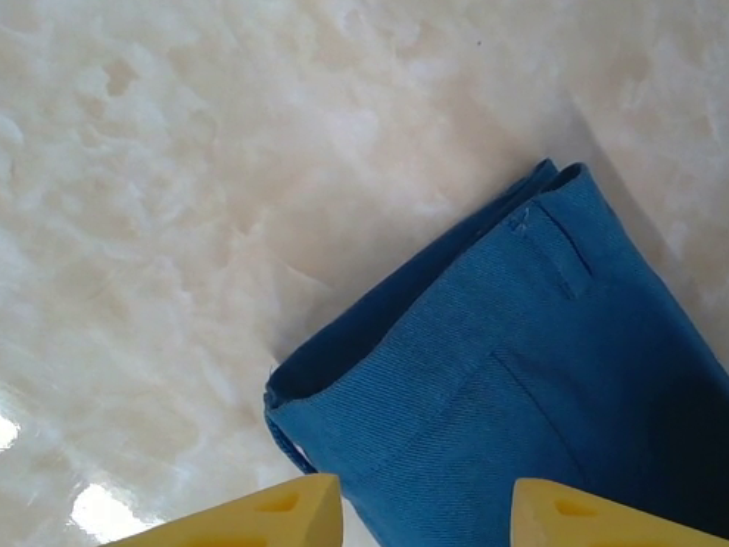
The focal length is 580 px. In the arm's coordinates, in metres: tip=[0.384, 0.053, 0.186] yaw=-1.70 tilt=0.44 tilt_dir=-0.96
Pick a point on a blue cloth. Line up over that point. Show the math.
Blue cloth: at (525, 350)
Where the gripper would land: (299, 310)
Gap right in the image ≈ 0.093 m
Gap up in the image ≈ -0.016 m
Image right, in the arm's axes = (cos(yaw), sin(yaw)) = (cos(-1.70), sin(-1.70)) = (-0.129, -0.992)
Image up, in the arm's axes = (-sin(yaw), cos(yaw)) = (0.992, -0.129)
Move = gap right * image right + gap up * image up = 0.093 * (-0.129, -0.992) + (-0.016) * (0.992, -0.129) = (-0.028, -0.090) m
Target = tip + move = (0.384, 0.053) + (-0.028, -0.090) = (0.356, -0.037) m
Distance to move = sqrt((-0.028)^2 + (-0.090)^2) = 0.094 m
Lined up already (within 0.02 m)? 0.094 >= 0.02, so no
